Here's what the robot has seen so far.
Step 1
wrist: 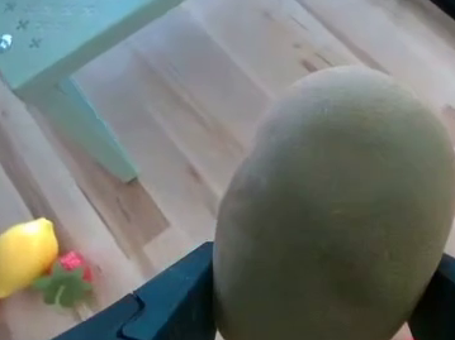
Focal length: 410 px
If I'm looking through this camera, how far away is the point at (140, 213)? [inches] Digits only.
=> 13.7
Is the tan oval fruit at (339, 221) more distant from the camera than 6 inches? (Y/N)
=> N
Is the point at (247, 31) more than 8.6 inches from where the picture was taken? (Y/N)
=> Y
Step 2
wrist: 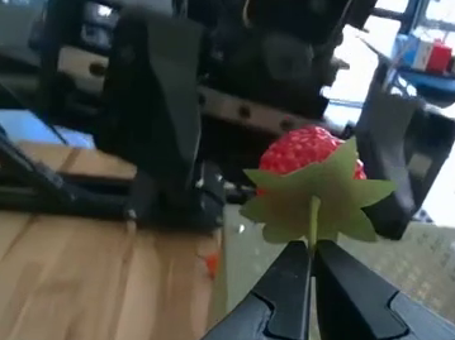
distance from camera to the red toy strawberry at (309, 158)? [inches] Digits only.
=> 4.3
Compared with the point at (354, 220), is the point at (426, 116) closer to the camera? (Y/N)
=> N
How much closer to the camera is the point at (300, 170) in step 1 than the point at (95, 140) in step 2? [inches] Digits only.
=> 3.6
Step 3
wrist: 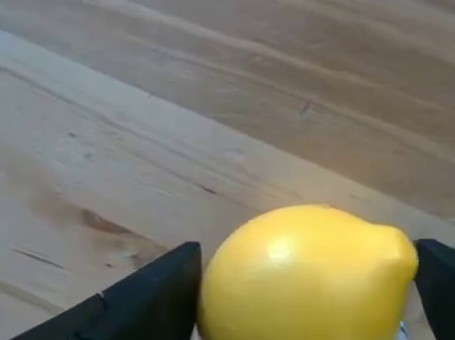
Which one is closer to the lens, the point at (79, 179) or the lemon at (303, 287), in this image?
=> lemon at (303, 287)
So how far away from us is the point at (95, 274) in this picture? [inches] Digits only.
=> 5.4
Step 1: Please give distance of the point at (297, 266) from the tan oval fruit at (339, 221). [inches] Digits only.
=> 0.5
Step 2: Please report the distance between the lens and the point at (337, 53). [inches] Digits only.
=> 7.6
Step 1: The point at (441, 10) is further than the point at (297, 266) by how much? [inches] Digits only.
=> 11.6
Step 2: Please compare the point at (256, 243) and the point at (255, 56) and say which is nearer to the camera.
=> point at (255, 56)
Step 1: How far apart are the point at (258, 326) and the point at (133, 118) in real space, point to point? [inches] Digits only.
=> 12.8
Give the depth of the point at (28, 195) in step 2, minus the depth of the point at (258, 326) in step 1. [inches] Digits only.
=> 17.8
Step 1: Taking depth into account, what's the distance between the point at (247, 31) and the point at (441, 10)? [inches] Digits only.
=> 7.3
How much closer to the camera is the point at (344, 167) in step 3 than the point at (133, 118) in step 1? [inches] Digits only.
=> 11.2
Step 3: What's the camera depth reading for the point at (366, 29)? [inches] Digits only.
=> 3.4
